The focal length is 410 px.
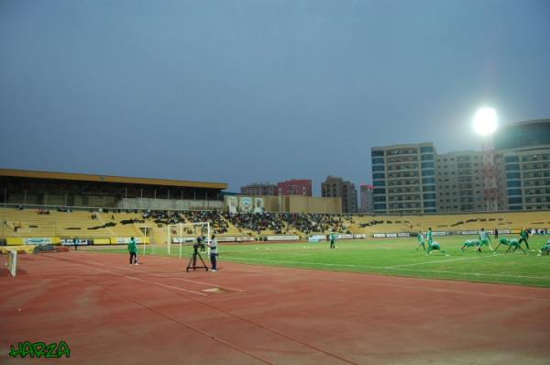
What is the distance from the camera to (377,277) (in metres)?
19.0

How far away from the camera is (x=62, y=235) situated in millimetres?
59469

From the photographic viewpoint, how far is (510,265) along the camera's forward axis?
2147 centimetres

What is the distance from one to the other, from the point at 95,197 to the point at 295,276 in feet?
226

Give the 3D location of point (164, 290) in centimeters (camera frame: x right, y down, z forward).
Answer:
(-438, 427, 1622)

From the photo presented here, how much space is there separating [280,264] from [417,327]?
60.6 feet

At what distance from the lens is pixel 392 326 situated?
9.52 m

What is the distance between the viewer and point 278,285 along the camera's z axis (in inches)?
669

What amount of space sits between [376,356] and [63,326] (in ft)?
24.6

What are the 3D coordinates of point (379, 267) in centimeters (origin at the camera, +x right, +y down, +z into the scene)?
(599, 484, 2334)

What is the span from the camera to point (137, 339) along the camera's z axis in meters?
8.62

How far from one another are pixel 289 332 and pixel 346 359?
7.11ft

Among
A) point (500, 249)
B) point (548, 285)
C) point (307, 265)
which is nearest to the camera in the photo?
point (548, 285)

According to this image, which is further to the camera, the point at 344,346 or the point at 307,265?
the point at 307,265

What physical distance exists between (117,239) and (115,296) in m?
52.4

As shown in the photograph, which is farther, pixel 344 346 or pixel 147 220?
pixel 147 220

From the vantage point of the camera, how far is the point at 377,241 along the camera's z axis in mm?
68062

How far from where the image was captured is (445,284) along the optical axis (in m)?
15.9

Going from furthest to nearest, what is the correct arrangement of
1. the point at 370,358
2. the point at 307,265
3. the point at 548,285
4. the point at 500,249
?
the point at 500,249 > the point at 307,265 > the point at 548,285 > the point at 370,358

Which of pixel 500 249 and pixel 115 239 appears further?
pixel 115 239

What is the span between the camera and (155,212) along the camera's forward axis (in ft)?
260

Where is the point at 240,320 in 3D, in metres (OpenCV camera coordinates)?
(-0.87, 3.49, 10.35)

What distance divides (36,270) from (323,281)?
19238mm
